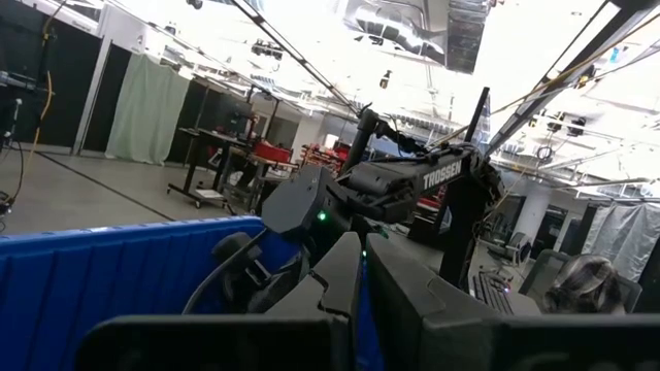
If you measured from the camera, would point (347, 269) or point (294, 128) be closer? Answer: point (347, 269)
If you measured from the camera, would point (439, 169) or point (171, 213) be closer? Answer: point (439, 169)
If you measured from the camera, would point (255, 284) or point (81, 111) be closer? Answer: point (255, 284)
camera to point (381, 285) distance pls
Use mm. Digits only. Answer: 83
